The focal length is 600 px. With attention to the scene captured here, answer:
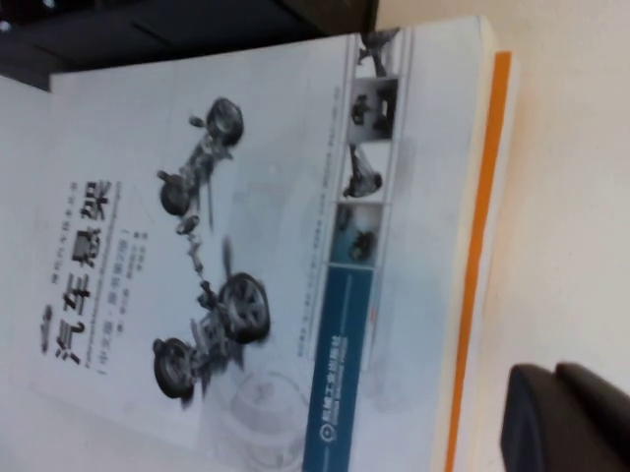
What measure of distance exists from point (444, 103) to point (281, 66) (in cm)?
8.0

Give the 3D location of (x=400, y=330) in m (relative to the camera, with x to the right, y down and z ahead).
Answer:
(0.033, 0.031, 0.226)

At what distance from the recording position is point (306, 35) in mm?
275

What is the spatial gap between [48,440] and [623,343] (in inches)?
13.80

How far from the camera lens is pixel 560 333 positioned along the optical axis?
0.777 feet

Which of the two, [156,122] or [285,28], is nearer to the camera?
[285,28]

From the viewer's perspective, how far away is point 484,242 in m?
0.23

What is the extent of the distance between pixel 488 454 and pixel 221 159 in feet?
0.57

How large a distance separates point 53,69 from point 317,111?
19.3 cm

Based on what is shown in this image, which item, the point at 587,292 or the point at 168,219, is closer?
the point at 587,292

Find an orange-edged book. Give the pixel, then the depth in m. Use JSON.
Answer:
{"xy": [481, 247], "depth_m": 0.228}

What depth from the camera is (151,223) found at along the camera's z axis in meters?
0.31

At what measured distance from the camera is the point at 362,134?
243mm

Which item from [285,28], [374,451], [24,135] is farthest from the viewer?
[24,135]

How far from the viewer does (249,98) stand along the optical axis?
0.28 metres

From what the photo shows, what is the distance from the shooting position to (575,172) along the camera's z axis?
24.3cm

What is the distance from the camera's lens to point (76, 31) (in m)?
0.29

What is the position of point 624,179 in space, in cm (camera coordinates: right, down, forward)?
(12.1, -2.7, 23.3)
